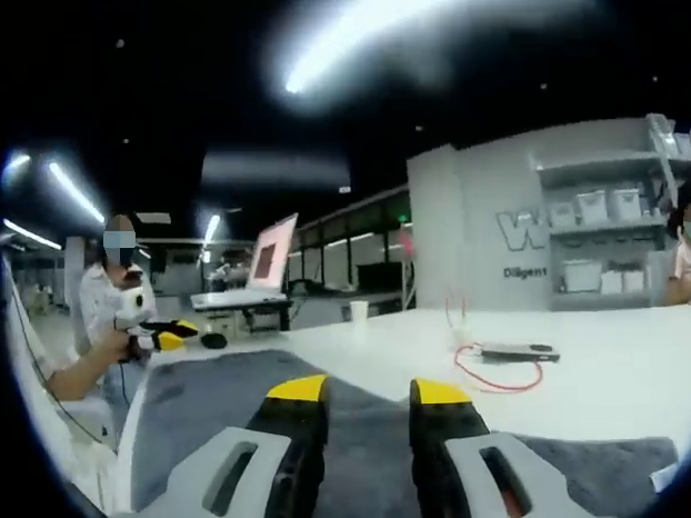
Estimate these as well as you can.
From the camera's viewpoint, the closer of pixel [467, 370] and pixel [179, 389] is pixel [179, 389].
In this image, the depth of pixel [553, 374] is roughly 0.209 meters.
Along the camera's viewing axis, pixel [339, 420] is 0.209 meters out.
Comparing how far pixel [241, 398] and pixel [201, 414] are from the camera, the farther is pixel [241, 398].
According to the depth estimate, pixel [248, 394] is 0.263 meters from the camera.
